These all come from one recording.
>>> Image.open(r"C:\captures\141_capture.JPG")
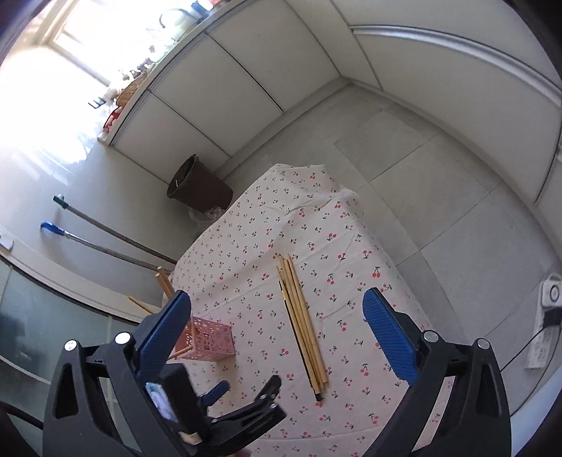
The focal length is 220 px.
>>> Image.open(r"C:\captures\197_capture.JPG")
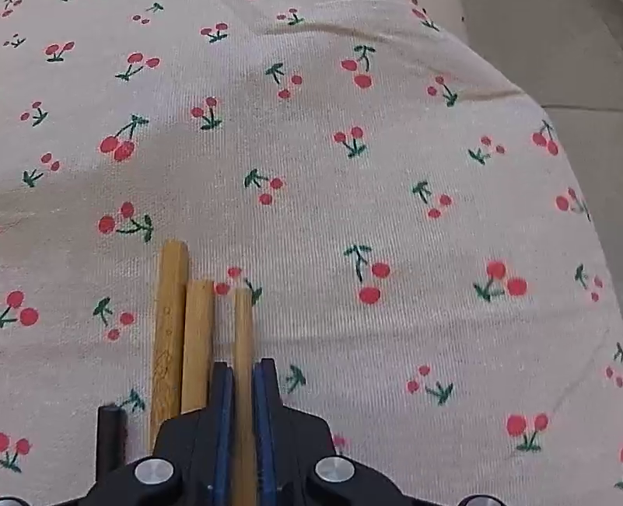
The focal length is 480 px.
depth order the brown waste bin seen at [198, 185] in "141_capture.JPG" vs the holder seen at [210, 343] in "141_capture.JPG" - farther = The brown waste bin
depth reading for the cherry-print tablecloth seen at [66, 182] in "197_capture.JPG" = 0.138m
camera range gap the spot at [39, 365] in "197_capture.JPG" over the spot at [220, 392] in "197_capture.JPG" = 0.021m
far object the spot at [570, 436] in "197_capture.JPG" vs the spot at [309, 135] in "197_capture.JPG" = The spot at [309, 135] in "197_capture.JPG"
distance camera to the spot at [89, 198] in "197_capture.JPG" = 0.137m
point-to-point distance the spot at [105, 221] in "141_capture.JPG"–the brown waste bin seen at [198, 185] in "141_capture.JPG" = 0.479m
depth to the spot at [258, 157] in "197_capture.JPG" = 0.147m
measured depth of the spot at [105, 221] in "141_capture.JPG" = 0.700m
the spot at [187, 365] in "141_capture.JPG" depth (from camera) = 0.435m
